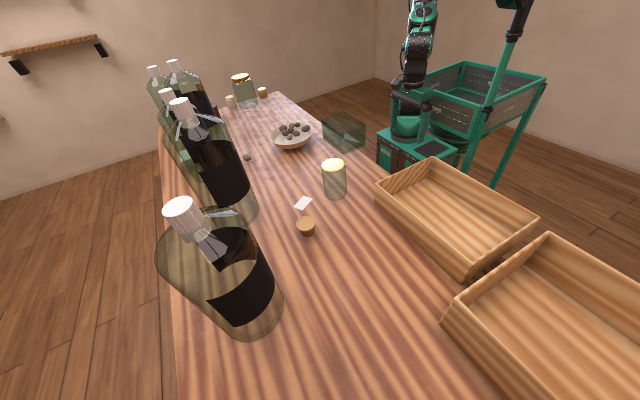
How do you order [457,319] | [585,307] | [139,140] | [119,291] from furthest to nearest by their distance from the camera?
1. [139,140]
2. [119,291]
3. [585,307]
4. [457,319]

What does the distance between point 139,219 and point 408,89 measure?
8.383 ft

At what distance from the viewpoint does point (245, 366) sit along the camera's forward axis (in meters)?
0.643

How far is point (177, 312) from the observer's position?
771 mm

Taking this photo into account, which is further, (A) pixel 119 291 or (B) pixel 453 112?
(A) pixel 119 291

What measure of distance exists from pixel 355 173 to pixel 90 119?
10.867 feet

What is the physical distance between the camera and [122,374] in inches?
53.69

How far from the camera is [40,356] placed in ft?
4.876

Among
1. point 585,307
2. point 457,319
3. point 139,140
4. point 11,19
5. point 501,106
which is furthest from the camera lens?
point 139,140

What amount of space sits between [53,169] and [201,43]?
2298mm

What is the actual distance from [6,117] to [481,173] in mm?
4681

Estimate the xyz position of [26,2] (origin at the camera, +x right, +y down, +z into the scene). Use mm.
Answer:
(-2565, -1726, 2116)

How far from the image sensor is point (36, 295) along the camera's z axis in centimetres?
180.8

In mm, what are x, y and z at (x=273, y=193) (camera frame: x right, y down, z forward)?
(-218, -30, 1134)

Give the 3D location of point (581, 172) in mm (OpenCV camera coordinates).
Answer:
(2234, -235, 2068)

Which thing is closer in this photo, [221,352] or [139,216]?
[221,352]

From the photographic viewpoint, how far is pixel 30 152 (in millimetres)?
2681

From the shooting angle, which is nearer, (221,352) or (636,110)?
(221,352)

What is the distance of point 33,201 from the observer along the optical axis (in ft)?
8.877

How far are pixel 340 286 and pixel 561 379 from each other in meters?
0.544

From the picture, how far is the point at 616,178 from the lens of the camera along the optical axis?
6.483 ft

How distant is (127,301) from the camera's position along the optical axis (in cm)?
168.6

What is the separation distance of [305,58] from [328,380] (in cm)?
385.6
